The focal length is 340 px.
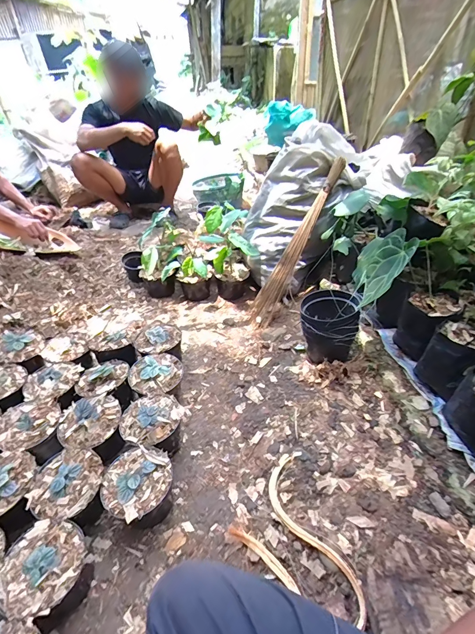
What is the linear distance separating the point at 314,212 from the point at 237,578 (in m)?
1.153

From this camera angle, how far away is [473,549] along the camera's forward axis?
26.14 inches

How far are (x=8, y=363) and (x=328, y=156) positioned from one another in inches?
49.54

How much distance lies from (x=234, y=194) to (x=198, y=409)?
4.932ft

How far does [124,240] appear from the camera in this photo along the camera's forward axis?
1.856 metres

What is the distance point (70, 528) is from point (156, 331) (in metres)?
0.556

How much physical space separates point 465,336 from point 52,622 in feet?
3.476

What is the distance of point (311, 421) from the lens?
3.089 feet

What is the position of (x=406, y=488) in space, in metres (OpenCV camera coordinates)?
(0.382, 0.387, 0.771)

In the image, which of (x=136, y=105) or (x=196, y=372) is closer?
(x=196, y=372)

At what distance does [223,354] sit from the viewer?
117.9 cm

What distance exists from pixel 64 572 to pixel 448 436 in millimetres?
848

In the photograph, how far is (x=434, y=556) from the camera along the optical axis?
26.23 inches

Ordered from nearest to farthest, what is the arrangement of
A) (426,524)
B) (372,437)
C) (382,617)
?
(382,617), (426,524), (372,437)

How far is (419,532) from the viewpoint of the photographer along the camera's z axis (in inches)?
27.62

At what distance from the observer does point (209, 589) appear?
1.411ft

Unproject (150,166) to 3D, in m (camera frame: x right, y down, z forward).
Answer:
(-0.482, -0.830, 1.881)

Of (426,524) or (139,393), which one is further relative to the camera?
(139,393)

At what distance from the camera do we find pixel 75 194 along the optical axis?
7.349 feet

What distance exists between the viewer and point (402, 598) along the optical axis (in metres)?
0.579

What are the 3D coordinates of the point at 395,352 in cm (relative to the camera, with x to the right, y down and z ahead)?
(49.1, 11.0, 106.1)

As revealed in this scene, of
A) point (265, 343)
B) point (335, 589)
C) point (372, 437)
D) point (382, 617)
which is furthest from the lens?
point (265, 343)
